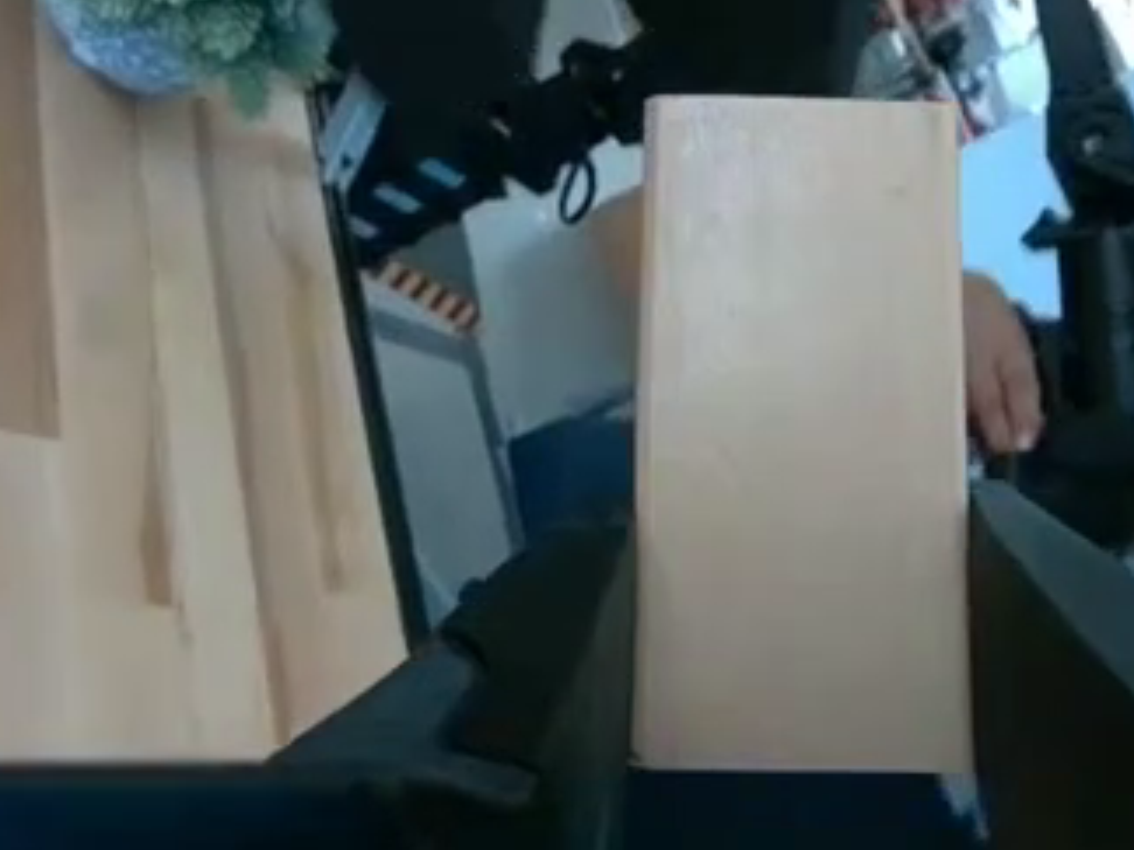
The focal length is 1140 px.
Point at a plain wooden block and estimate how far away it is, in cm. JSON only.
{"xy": [803, 634], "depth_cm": 10.2}
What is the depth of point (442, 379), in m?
2.320
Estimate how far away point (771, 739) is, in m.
0.101
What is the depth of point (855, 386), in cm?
10.5
